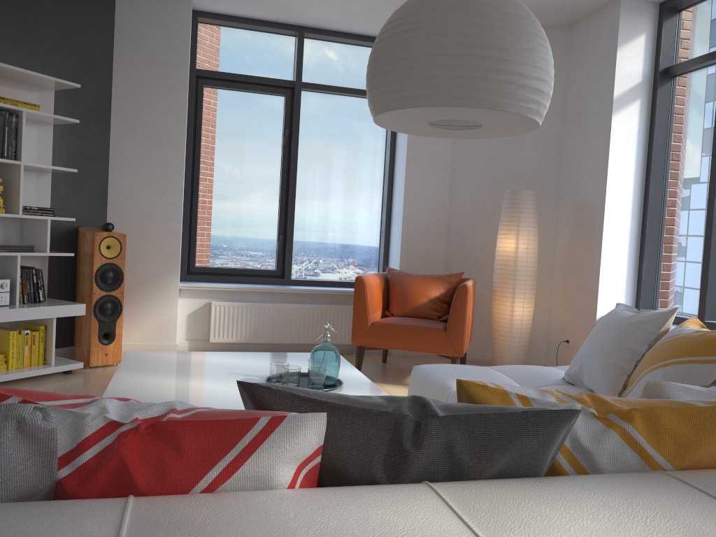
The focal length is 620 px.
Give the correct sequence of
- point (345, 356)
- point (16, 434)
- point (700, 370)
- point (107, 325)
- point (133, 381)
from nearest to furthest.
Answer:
point (16, 434) < point (700, 370) < point (133, 381) < point (107, 325) < point (345, 356)

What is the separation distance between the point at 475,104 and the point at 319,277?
4359 millimetres

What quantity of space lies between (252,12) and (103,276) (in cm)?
264

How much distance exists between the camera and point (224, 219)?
5.76 metres

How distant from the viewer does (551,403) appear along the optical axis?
109cm

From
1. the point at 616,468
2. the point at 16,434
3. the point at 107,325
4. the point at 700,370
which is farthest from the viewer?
the point at 107,325

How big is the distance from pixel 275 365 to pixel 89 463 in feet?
5.61

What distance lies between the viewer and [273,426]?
86cm

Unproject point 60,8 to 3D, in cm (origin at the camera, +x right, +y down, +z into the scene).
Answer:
(-220, -192, 457)

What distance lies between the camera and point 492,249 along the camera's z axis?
562 cm

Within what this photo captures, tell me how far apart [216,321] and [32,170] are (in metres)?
1.86

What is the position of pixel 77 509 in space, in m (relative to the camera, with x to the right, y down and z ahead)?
(-0.34, 0.29, 0.75)

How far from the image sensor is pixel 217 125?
18.7ft

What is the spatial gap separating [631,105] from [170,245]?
3822 mm

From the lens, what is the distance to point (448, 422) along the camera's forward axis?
0.98 m

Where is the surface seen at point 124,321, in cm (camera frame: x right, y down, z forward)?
(-194, 44, 514)

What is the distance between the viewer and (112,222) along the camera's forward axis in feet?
16.6

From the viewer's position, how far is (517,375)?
316 centimetres

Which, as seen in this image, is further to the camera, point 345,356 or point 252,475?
point 345,356

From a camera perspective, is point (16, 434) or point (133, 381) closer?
point (16, 434)

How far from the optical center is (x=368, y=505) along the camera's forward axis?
0.80 m

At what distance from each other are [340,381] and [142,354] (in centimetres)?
104

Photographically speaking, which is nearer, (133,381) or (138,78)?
(133,381)
